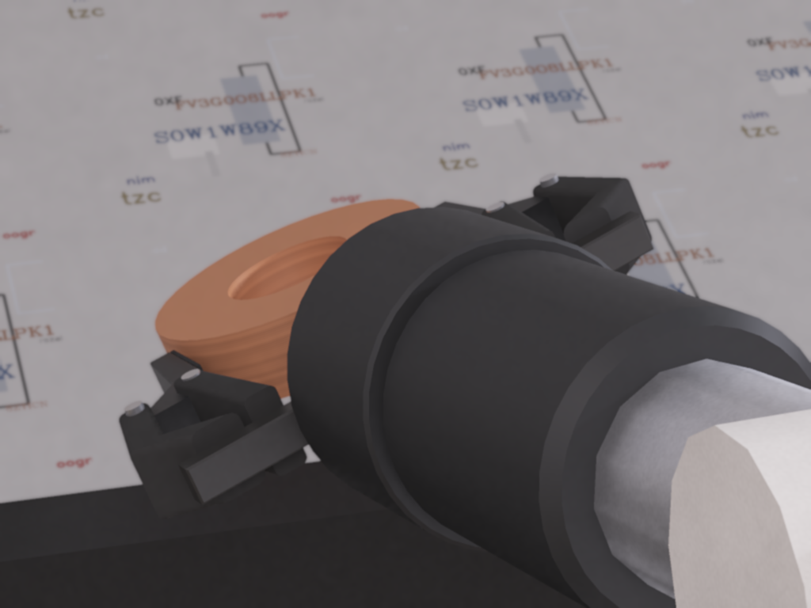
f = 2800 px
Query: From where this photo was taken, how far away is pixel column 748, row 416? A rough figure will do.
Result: 46 centimeters
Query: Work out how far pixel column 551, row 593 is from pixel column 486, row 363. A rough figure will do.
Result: 22 centimeters
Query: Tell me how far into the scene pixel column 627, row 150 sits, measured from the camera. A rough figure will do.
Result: 245 centimeters
